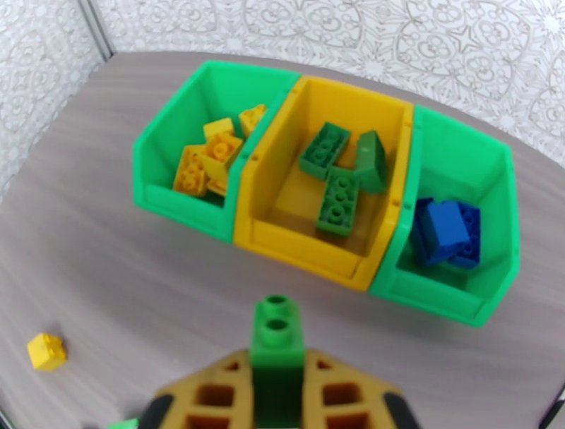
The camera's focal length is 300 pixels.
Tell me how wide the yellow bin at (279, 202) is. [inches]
It measures about 4.8 in.
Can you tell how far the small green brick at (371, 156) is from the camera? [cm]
Depth: 26.9 cm.
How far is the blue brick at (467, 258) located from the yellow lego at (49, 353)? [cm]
Close to 44.2 cm.
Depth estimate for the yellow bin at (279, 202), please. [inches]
11.8 in from the camera.
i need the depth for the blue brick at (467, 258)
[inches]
Approximately 9.6 in.
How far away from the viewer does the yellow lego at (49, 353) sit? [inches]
It's 8.0 in away.
